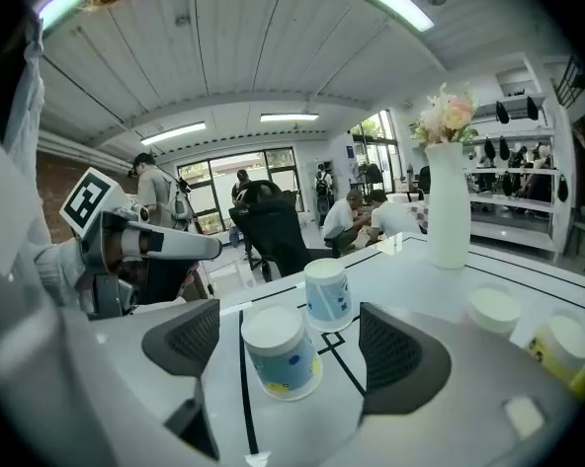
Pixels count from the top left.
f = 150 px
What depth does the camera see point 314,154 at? 4.51m
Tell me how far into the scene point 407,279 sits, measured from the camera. 0.24m
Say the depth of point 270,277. 0.99m
